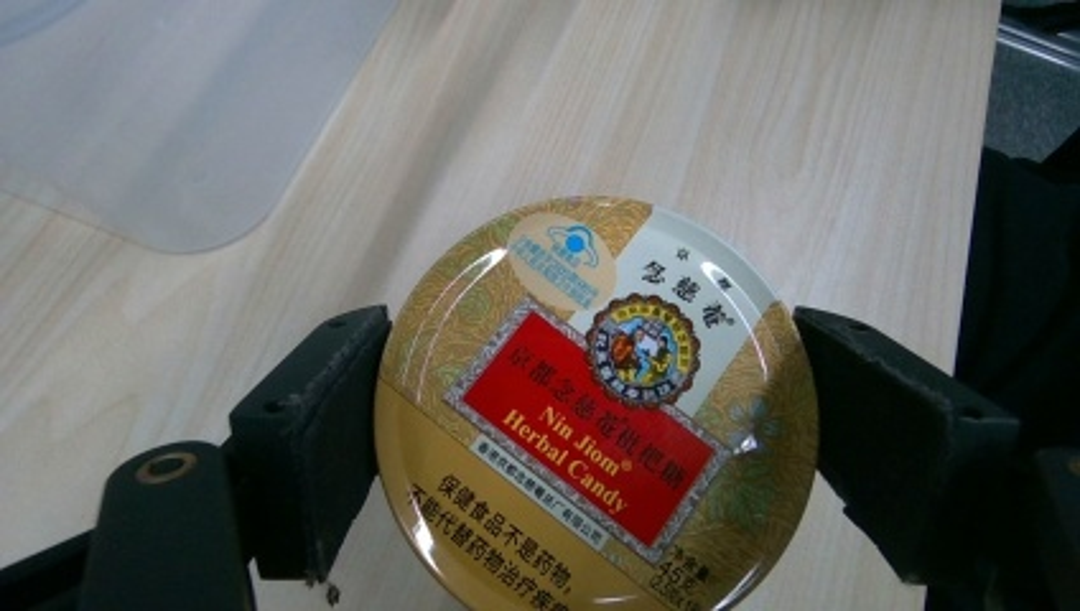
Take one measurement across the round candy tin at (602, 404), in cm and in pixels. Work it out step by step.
Actual size ≈ 6.5 cm
Opposite edges: (378, 404), (813, 404)
Size in pixels = 813 - 378 = 435 px
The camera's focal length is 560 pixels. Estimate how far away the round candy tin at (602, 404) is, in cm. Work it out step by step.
Distance = focal length * actual size / size in pixels = 560 * 6.5 / 435 = 8.4 cm
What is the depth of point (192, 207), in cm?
17.8
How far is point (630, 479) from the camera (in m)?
0.08
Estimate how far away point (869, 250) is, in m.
0.20
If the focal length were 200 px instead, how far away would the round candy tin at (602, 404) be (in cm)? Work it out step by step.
Distance = focal length * actual size / size in pixels = 200 * 6.5 / 435 = 3.0 cm
